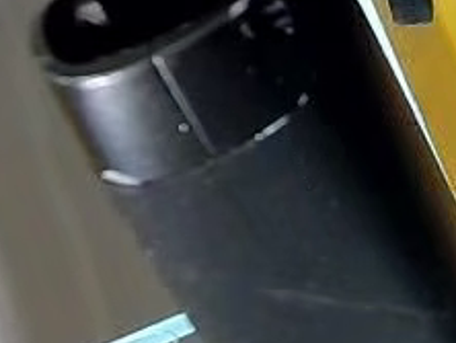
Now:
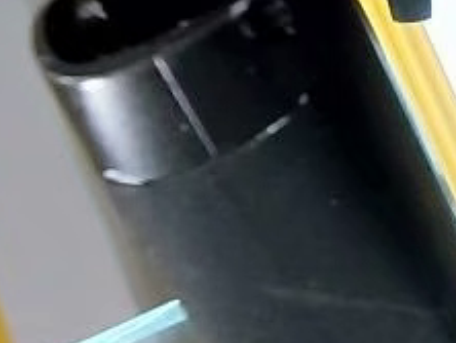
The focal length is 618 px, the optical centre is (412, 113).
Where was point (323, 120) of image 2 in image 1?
on the gripper
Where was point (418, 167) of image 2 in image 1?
on the gripper
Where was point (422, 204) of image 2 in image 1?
on the gripper
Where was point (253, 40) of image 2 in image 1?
on the gripper
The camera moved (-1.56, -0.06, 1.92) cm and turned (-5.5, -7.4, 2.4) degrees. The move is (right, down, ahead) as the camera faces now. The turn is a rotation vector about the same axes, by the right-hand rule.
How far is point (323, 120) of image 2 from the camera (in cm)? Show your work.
Match in image 1: it moves with the camera, so can't triangulate
Depth ≈ 6.4 cm
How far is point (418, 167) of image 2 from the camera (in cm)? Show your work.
Match in image 1: it moves with the camera, so can't triangulate
Depth ≈ 7.5 cm
